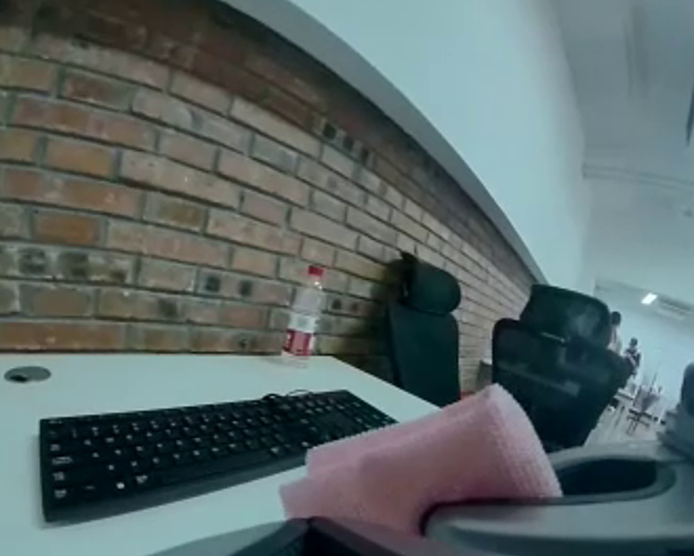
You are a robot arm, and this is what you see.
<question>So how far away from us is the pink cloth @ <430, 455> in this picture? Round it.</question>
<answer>In this image, the depth of the pink cloth @ <430, 455> is roughly 9 centimeters.</answer>
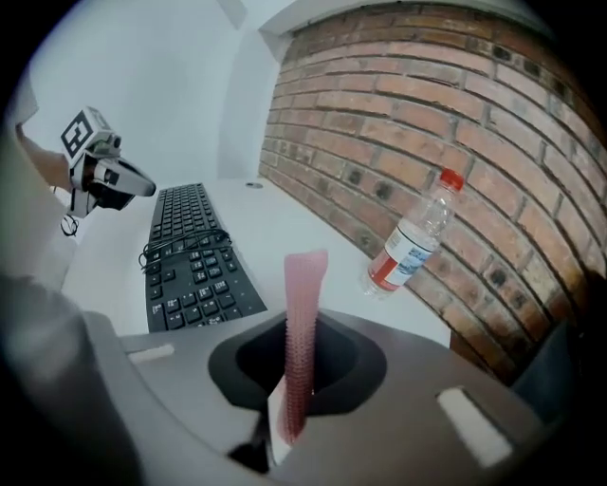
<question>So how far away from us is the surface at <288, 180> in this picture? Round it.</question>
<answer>In this image, the depth of the surface at <288, 180> is roughly 50 centimeters.</answer>
